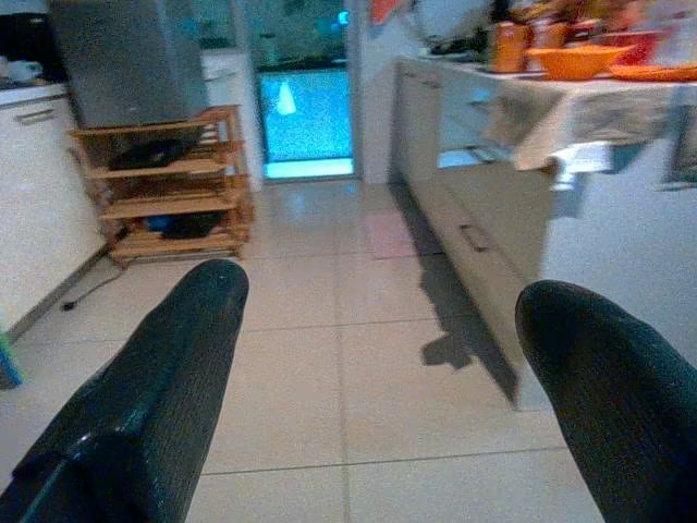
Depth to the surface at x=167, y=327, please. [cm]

7.3 centimeters

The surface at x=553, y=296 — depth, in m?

0.090 meters

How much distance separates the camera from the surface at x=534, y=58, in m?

0.900 meters

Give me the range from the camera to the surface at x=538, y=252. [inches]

36.3 inches

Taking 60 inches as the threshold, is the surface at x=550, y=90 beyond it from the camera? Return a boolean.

false

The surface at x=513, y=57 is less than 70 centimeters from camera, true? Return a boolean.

false

